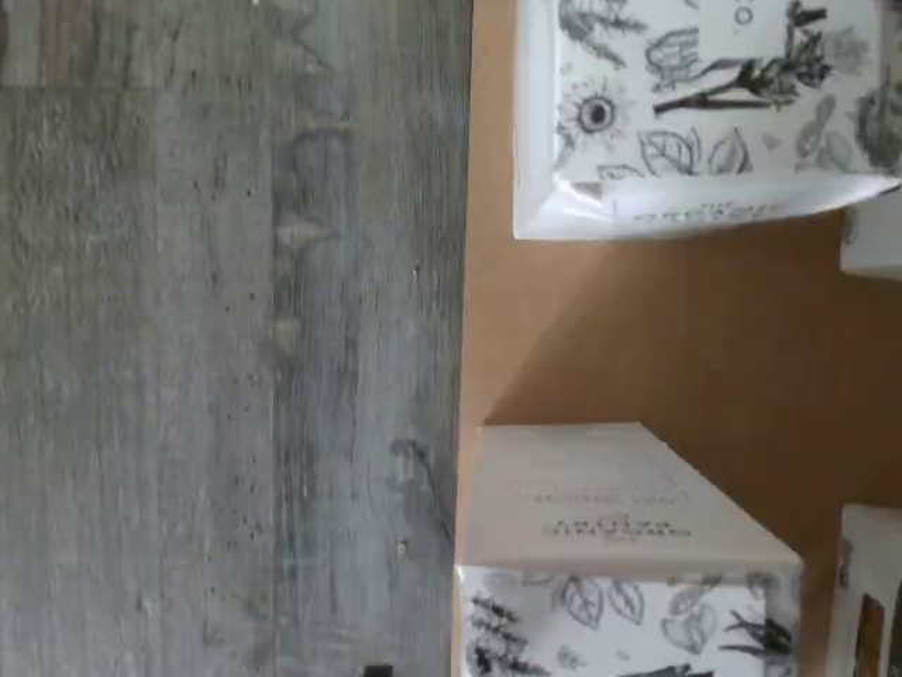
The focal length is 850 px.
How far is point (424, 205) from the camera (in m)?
0.405
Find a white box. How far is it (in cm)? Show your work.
Position in the image: (609, 563)
Edge pixels: (460, 550), (791, 550)
Span in pixels = 791 - 460 = 331 px
Physical span: about 6.3 cm
Distance from the camera = focal length * physical span / span in pixels = 850 * 6.3 / 331 = 16.2 cm
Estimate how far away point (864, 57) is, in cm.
14.4
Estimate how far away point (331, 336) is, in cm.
41.0
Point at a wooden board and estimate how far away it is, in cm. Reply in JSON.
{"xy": [734, 342], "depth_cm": 33.7}
